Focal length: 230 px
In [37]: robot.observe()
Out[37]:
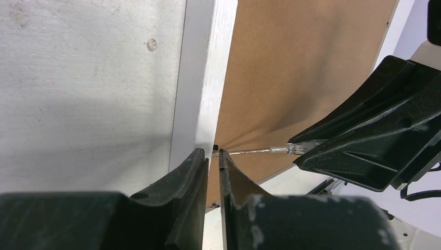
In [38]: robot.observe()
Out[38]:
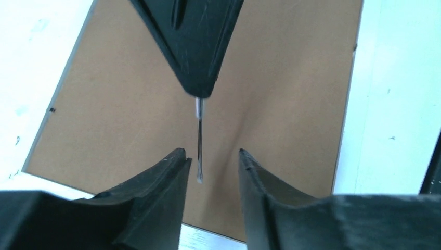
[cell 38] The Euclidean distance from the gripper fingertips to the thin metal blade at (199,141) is 76 millimetres.
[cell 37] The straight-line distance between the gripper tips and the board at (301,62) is 147 millimetres.
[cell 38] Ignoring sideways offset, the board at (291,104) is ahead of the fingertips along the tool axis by 79 millimetres.
